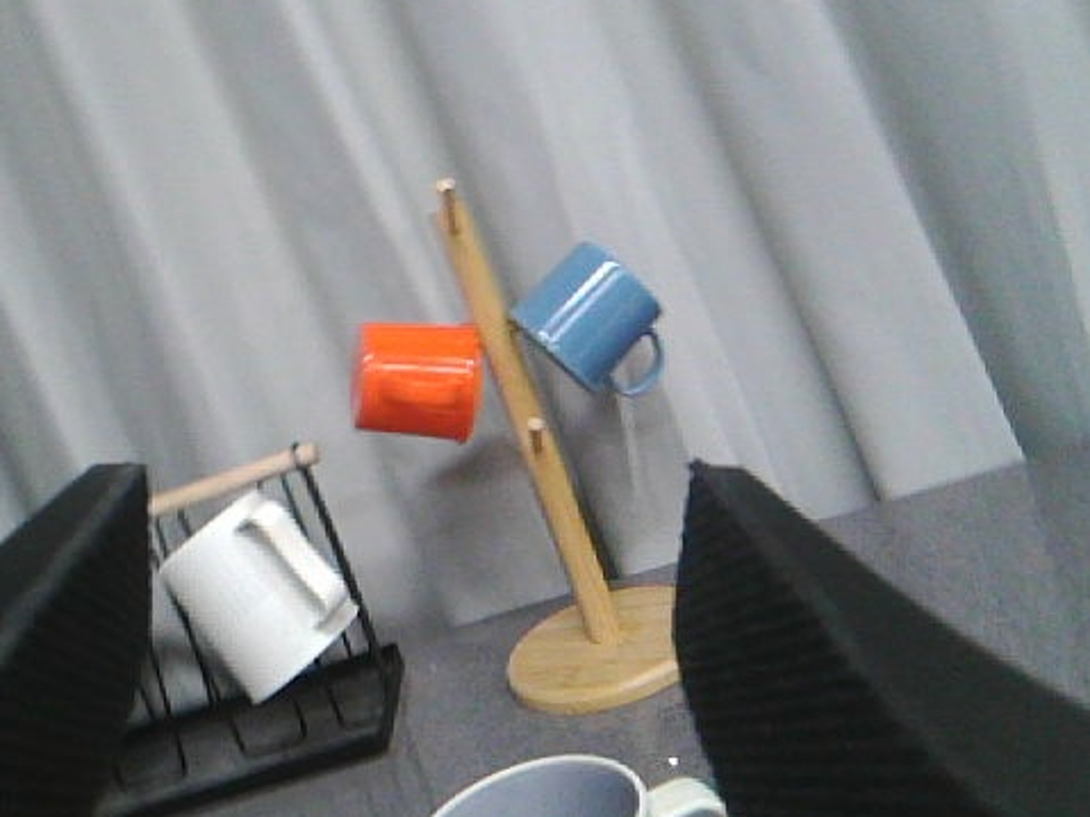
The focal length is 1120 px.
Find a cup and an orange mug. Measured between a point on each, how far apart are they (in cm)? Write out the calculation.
Cup: at (253, 586), depth ~ 66.4 cm
Orange mug: at (415, 369), depth ~ 67.4 cm
Difference in the image plane ~ 15.9 cm
Depth difference = 67.4 - 66.4 = 1.0 cm
Straight-line distance = sqrt(difference in the image plane**2 + depth difference**2) = sqrt(15.9**2 + 1.0**2) = 15.9 cm
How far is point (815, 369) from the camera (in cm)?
78.5
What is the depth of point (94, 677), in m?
0.097
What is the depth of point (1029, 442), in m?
0.772
